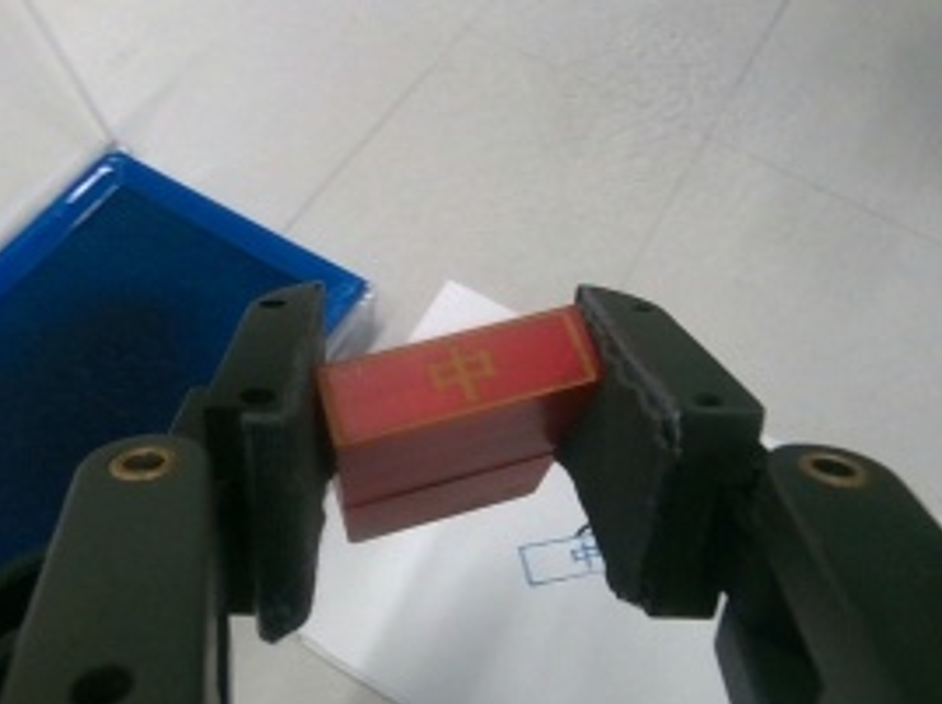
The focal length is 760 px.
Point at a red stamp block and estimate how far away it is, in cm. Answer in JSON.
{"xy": [453, 418], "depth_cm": 9.4}
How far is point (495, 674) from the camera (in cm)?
16.8
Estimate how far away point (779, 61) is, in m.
0.274
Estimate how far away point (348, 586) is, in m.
0.174
